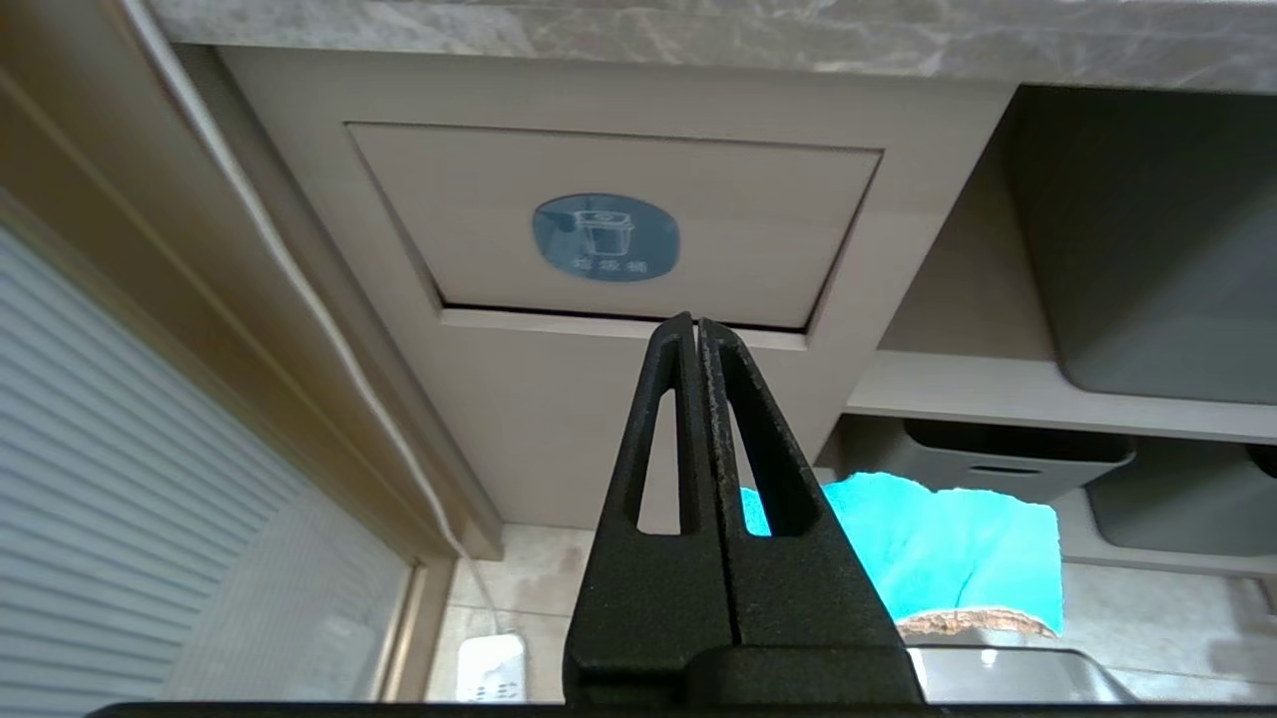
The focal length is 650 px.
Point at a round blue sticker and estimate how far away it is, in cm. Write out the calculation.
Location: (605, 235)
Edge pixels: (535, 237), (678, 237)
Span in the image = 678 - 535 = 143 px
True span ~ 9.7 cm
Distance from the camera = focal length * true span / span in the image = 650 * 9.7 / 143 = 44.1 cm
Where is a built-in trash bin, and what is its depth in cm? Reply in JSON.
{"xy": [1185, 502], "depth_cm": 77.2}
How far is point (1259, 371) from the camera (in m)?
0.545
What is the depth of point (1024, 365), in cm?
62.9
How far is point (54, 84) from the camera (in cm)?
29.6
